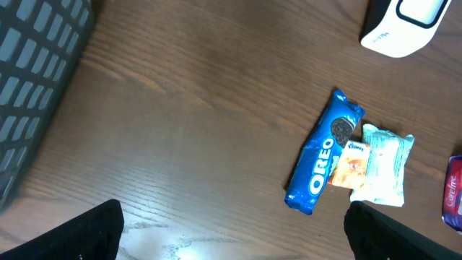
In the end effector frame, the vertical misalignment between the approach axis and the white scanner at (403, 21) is 6.6 cm up.
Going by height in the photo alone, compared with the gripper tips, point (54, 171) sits higher.
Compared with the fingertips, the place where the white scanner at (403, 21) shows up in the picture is higher.
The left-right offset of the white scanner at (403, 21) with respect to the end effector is 24.9 cm to the right.
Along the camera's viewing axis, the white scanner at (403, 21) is 34.0 cm out.
